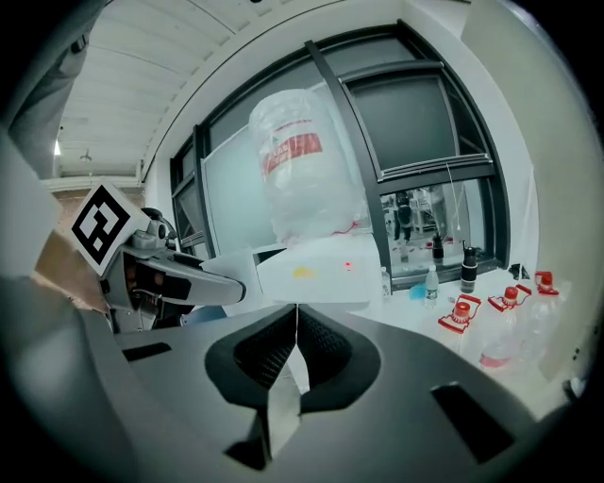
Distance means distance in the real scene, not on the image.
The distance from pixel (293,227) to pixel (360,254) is 18.7 cm.
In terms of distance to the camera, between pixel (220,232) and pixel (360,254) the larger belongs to pixel (220,232).
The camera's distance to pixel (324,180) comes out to 31.5 cm.
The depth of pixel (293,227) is 37.5 cm.
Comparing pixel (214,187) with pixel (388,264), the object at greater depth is pixel (214,187).
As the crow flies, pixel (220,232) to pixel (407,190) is 176.4 cm.
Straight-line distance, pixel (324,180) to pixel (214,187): 159.9 cm.
